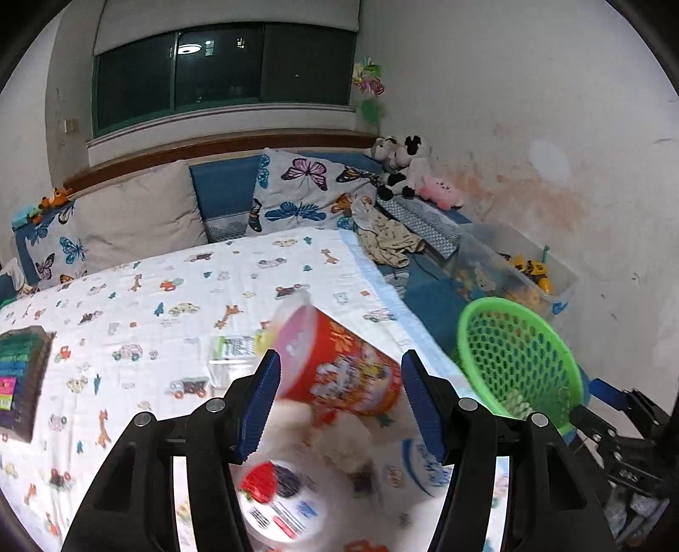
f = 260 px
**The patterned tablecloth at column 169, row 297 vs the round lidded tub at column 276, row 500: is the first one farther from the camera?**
yes

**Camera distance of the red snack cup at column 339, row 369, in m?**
0.177 metres

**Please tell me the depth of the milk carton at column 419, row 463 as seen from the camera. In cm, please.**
17.4 centimetres

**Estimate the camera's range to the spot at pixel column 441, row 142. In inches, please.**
43.5 inches

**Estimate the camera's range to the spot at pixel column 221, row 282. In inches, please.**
15.7 inches

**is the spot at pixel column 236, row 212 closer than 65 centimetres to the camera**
no

